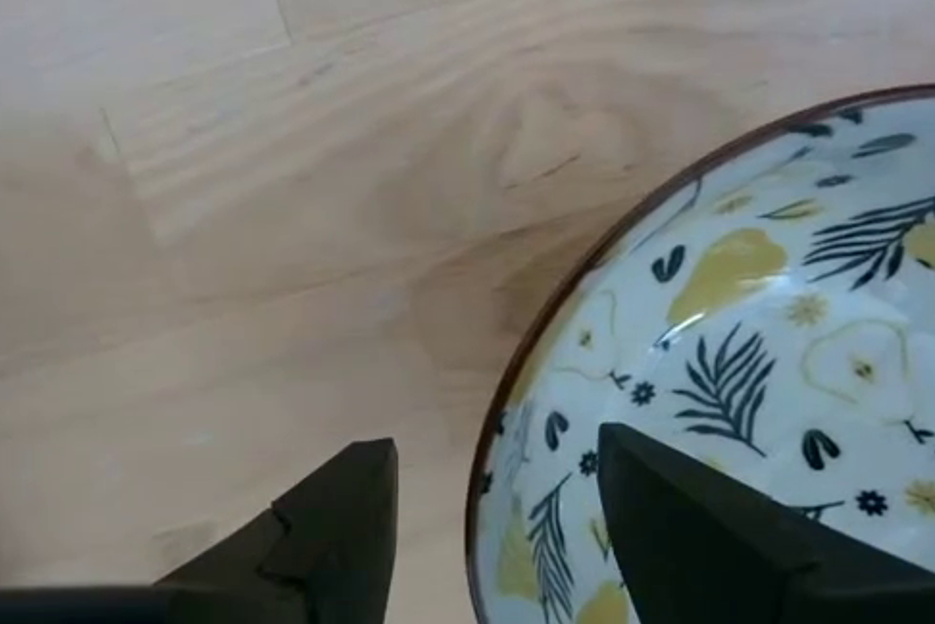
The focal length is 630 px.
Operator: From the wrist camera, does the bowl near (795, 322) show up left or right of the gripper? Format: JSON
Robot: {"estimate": "right"}
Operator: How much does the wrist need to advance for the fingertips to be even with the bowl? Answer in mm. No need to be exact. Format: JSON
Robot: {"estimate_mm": 27}
